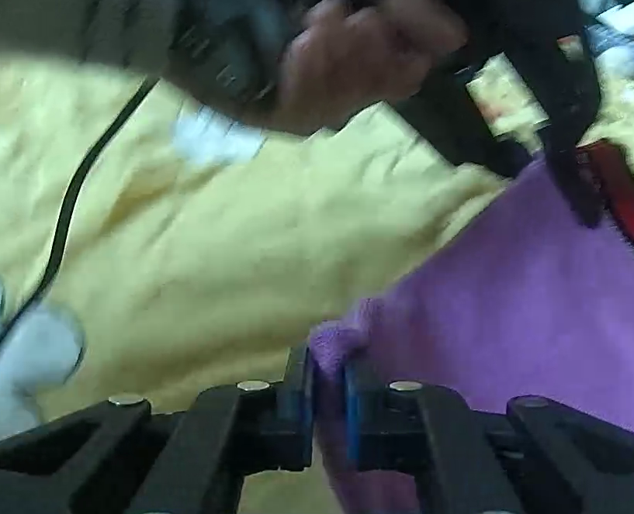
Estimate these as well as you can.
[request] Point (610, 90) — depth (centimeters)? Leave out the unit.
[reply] 63.3
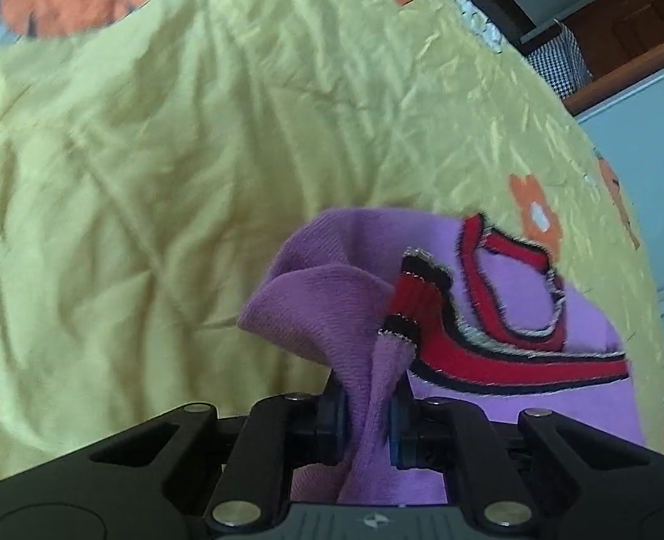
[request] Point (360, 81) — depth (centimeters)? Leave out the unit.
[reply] 30.2
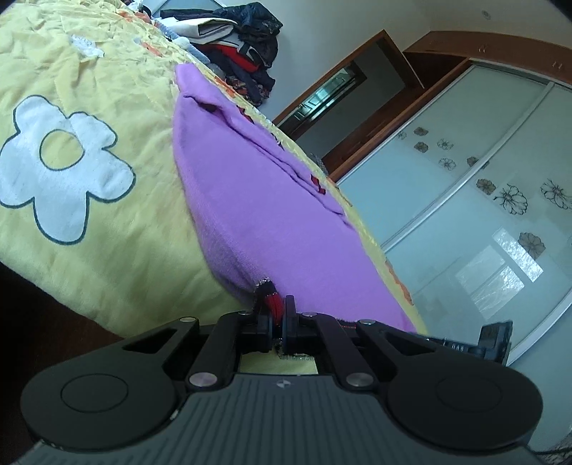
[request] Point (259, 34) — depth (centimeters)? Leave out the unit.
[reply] 166.1
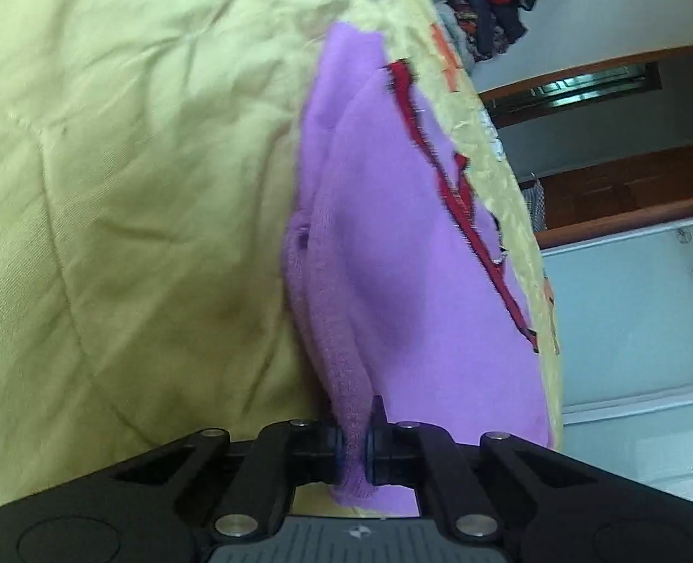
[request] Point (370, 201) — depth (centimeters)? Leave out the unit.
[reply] 20.0
